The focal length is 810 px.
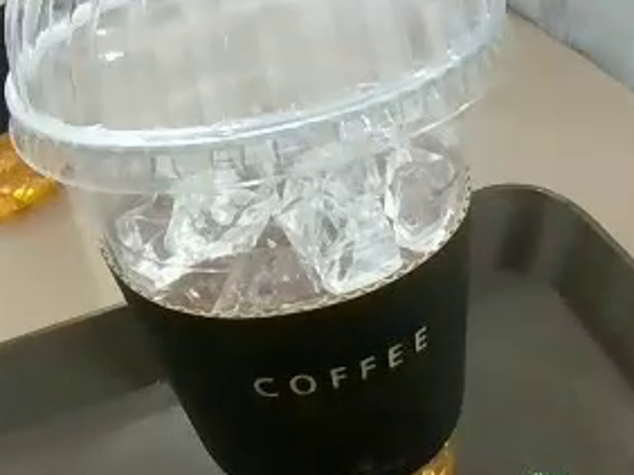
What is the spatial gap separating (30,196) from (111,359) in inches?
6.37

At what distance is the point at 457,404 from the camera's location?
0.600 feet

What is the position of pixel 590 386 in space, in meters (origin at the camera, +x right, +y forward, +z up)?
(0.088, 0.251, -0.048)

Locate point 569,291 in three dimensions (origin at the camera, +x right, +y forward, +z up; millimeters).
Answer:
(90, 281, -19)

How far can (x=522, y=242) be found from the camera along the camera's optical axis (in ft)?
0.98

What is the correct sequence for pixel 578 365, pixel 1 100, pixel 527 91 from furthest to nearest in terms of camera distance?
pixel 527 91 > pixel 1 100 > pixel 578 365

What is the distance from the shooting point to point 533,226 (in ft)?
0.97

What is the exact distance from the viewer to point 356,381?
149 mm

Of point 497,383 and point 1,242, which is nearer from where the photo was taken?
point 497,383

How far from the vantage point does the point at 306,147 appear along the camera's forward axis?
0.384 feet

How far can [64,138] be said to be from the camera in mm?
120

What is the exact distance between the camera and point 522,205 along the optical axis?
29.8cm

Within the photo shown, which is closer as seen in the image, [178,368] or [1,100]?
[178,368]

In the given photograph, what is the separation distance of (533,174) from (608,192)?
0.119 ft

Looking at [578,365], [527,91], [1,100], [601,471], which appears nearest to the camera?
[601,471]

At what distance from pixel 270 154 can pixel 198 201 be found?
1.5 cm

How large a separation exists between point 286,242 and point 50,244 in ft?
0.95

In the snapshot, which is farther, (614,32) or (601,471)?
(614,32)

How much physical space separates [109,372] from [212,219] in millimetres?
179

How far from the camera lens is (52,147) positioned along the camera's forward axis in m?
0.12

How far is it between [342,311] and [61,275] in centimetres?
25.7

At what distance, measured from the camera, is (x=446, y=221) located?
5.69 inches

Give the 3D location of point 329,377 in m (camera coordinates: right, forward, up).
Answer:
(0.002, 0.147, -0.025)
